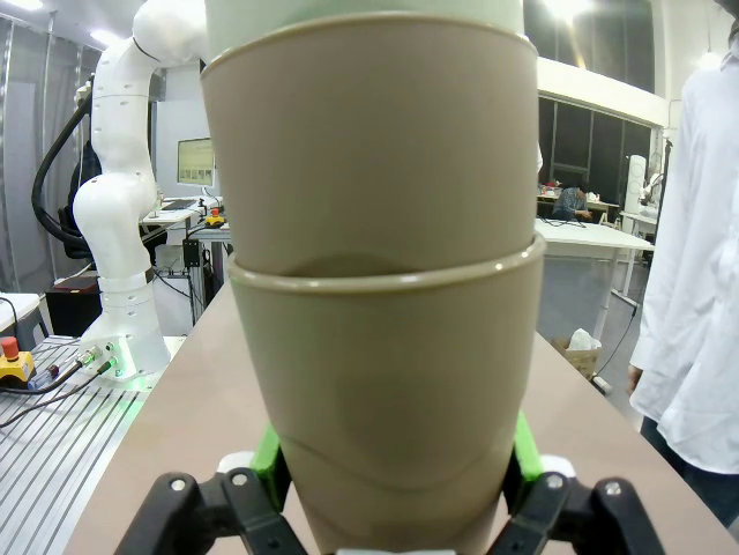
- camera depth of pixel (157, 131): 545.8 centimetres
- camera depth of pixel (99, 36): 340.2 centimetres
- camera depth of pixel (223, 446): 39.5 centimetres
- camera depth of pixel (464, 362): 7.2 centimetres
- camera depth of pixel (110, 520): 27.6 centimetres
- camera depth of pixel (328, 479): 8.8 centimetres
